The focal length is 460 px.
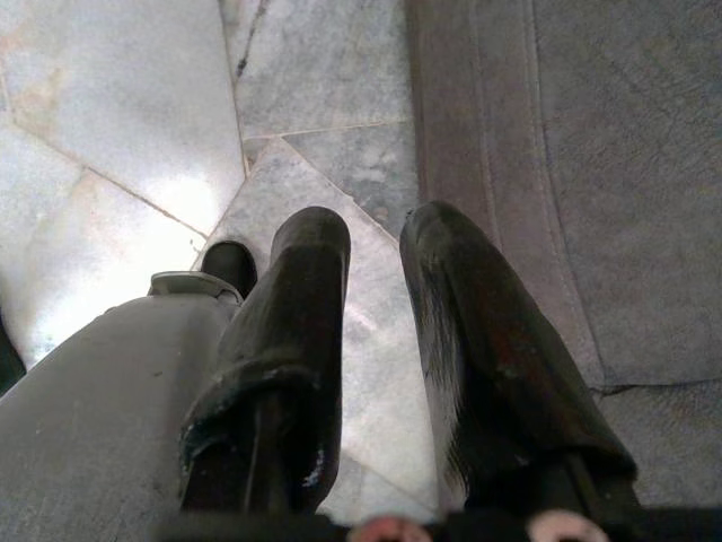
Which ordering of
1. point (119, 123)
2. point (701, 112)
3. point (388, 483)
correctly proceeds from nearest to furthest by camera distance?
1. point (701, 112)
2. point (119, 123)
3. point (388, 483)

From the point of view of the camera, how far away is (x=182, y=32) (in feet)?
1.932

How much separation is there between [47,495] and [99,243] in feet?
1.845

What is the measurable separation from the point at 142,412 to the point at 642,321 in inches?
11.71

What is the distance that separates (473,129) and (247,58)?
1.320 ft

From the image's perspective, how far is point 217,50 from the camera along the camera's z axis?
0.600 m

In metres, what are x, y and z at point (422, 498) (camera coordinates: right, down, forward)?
(0.097, 0.369, 0.721)

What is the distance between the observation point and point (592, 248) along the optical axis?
291 mm

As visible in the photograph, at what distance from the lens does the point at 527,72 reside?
0.287m

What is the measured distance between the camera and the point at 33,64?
1.840 ft

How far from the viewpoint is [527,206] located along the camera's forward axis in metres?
0.305

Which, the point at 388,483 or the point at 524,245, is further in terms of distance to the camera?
the point at 388,483

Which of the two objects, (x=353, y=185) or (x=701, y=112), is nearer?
(x=701, y=112)

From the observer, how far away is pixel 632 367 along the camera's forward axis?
1.014ft

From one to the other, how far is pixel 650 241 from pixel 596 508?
0.261 meters

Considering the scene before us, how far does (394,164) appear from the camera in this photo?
25.59 inches

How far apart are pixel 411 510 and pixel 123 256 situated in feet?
1.873

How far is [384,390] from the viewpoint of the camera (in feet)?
2.251

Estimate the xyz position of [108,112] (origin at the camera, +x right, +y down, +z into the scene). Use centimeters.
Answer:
(-32.1, -19.4, 58.2)

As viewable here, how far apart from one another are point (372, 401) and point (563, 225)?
467 millimetres

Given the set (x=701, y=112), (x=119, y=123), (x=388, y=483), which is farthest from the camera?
(x=388, y=483)

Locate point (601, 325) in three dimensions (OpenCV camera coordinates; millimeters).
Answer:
(160, 40, 303)

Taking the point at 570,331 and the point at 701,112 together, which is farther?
the point at 570,331
